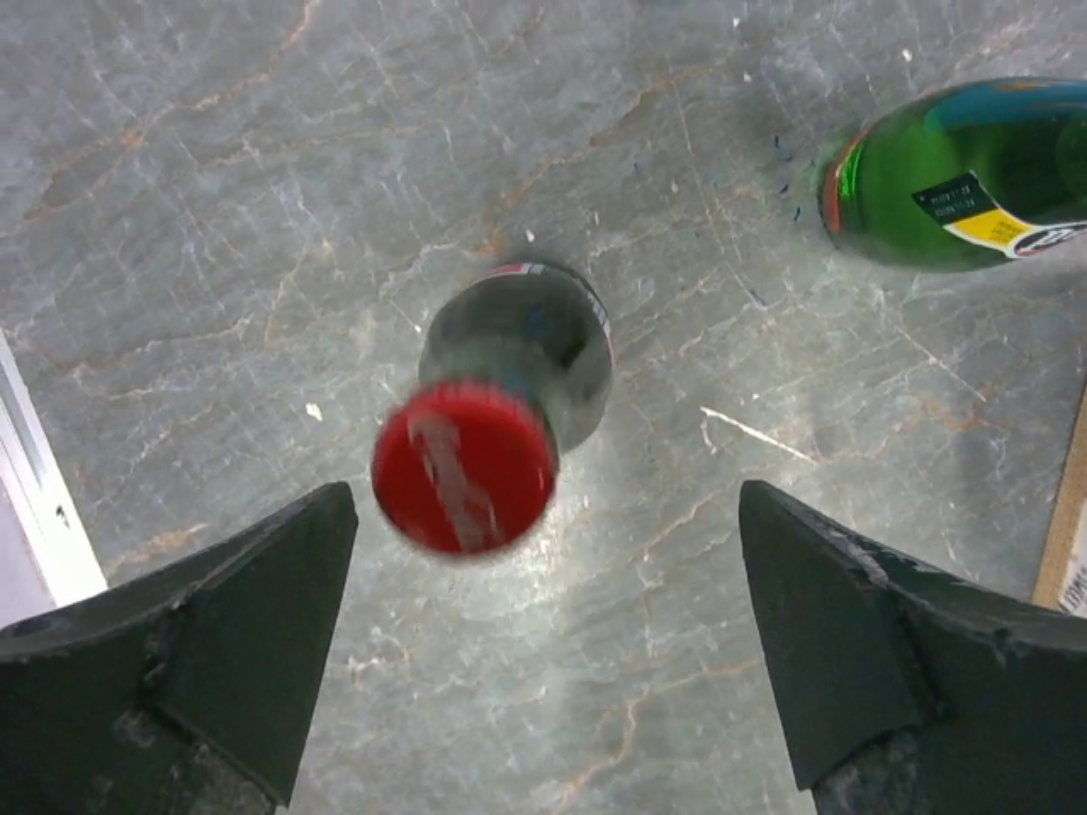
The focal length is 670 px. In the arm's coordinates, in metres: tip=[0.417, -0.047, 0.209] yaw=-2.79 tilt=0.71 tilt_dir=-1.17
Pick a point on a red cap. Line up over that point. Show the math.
Red cap: pixel (466, 462)
Where the gripper would land: (563, 380)
Error right in the picture ≈ -0.008 m
Error up in the picture ≈ 0.021 m (measured parallel to the ground, though from here the point appears below the landing spot)
Picture right, in the arm's axes = (cos(yaw), sin(yaw)) = (cos(-2.79), sin(-2.79)) = (-0.939, -0.344)
Picture up, in the arm's axes = (-sin(yaw), cos(yaw)) = (0.344, -0.939)
Move = error right × picture right + error up × picture up = -0.008 × (-0.939, -0.344) + 0.021 × (0.344, -0.939) = (0.015, -0.017) m
Target = tip + move = (0.417, -0.047) + (0.015, -0.017) = (0.432, -0.064) m
Distance to move = √(0.015² + (-0.017)²) = 0.023 m
Lined up before moving (within 0.02 m)? 0.023 ≥ 0.02, so no
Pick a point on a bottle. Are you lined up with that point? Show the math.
Bottle: pixel (968, 179)
Where the gripper would land: (563, 380)
Error right in the picture ≈ 0.128 m
Error up in the picture ≈ 0.079 m
Picture right, in the arm's axes = (cos(yaw), sin(yaw)) = (cos(-2.79), sin(-2.79)) = (-0.939, -0.344)
Picture up, in the arm's axes = (-sin(yaw), cos(yaw)) = (0.344, -0.939)
Move = error right × picture right + error up × picture up = 0.128 × (-0.939, -0.344) + 0.079 × (0.344, -0.939) = (-0.093, -0.118) m
Target = tip + move = (0.417, -0.047) + (-0.093, -0.118) = (0.324, -0.165) m
Distance to move = √((-0.093)² + (-0.118)²) = 0.150 m
Lined up (within 0.02 m)? 0.150 ≥ 0.02, so no
